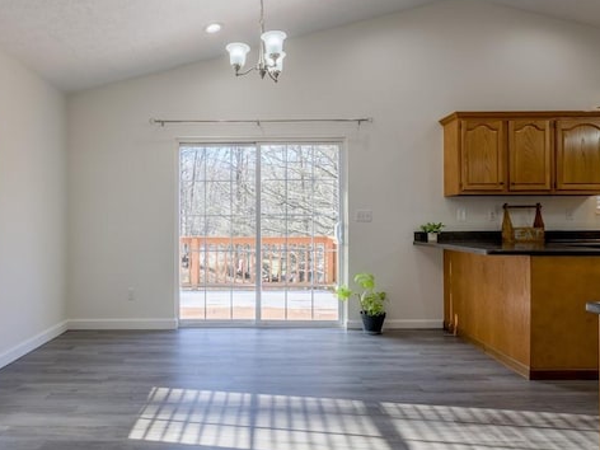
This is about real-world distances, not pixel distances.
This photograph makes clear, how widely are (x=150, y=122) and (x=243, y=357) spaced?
269 centimetres

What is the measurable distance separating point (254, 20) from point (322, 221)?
2127 millimetres

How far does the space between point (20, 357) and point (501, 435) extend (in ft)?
11.8

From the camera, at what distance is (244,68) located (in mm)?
4837

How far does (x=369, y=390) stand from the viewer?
9.91 ft

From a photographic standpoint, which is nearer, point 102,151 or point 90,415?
point 90,415

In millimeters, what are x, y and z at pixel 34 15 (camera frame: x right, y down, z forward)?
(-1878, -1478, 3099)

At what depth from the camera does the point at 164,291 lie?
4.78 meters

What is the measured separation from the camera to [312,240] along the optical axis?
4.99 m

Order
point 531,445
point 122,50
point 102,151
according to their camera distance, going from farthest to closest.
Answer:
point 102,151 > point 122,50 > point 531,445

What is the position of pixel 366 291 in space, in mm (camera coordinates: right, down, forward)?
(703, 717, 4870)

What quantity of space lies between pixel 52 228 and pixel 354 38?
371 centimetres

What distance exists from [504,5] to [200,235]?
4119 millimetres

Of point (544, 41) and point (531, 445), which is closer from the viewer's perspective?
point (531, 445)

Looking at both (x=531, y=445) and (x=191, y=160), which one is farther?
(x=191, y=160)

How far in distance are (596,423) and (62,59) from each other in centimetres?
470

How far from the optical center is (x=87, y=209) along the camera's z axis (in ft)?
15.5

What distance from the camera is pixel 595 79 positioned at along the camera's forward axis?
5089 millimetres

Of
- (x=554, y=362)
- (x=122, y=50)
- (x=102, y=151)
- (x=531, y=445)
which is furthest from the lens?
(x=102, y=151)

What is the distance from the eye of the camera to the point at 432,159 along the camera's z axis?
16.3ft

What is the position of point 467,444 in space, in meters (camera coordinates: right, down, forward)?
(0.83, 1.09, 2.29)

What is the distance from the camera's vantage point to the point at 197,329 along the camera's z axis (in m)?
4.73

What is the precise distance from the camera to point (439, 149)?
498cm
